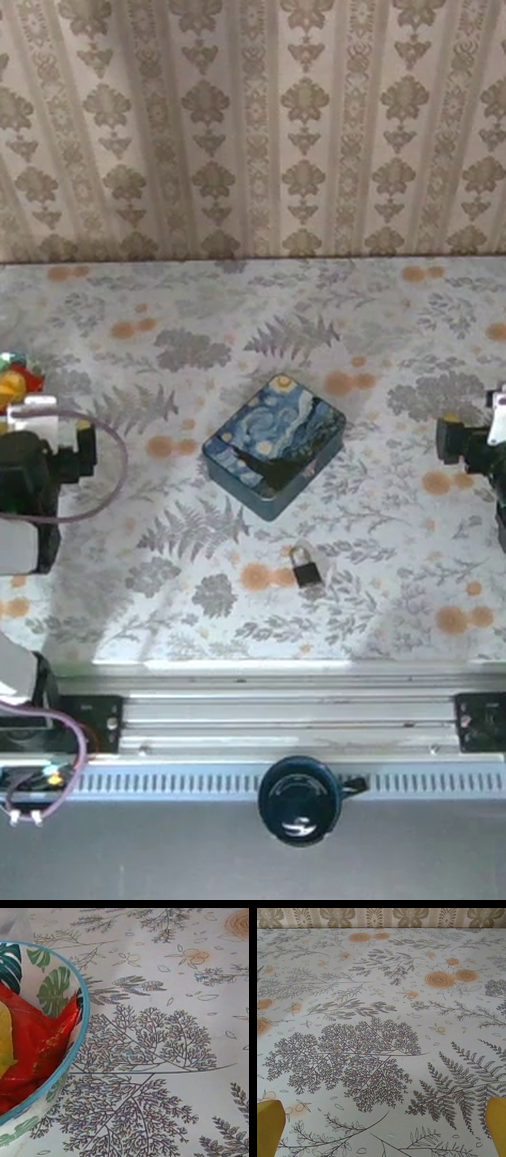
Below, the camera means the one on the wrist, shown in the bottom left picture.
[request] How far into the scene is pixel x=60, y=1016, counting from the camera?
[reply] 18.3 centimeters.
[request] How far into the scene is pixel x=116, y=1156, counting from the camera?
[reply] 18.0 centimeters.
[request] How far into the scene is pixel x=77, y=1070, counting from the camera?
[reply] 21.8 centimeters.
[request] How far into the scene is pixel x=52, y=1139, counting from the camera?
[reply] 18.9 centimeters.
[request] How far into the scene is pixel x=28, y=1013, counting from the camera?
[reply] 18.7 centimeters.
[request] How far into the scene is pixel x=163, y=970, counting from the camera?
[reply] 26.9 centimeters.
